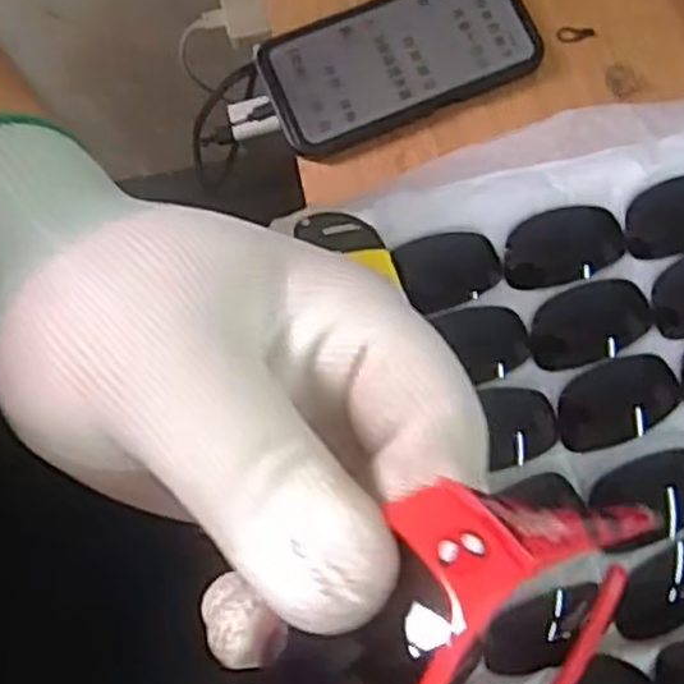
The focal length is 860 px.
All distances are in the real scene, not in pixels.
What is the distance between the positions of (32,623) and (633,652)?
22.6 centimetres

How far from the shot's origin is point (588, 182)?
14.75 inches

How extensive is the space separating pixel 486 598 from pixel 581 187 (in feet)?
0.89

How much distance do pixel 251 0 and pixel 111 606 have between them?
472mm

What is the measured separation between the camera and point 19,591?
0.918ft

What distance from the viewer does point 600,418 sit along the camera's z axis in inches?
15.38

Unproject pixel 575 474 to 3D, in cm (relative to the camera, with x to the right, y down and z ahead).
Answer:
(9.8, 5.5, 35.7)

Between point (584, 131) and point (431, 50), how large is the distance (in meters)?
0.15

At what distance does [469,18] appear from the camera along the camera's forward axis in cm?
51.4

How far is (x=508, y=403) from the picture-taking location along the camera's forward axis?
1.209ft

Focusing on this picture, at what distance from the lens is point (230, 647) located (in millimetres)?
167

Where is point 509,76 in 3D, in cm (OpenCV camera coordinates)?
(10.2, -16.2, 50.8)

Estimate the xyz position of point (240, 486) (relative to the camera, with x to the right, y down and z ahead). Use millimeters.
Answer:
(-16, 24, 149)

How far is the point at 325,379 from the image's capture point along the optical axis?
175 millimetres

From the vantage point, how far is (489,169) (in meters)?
0.40

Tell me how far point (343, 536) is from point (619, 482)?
0.26 metres

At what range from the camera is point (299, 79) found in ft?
1.69
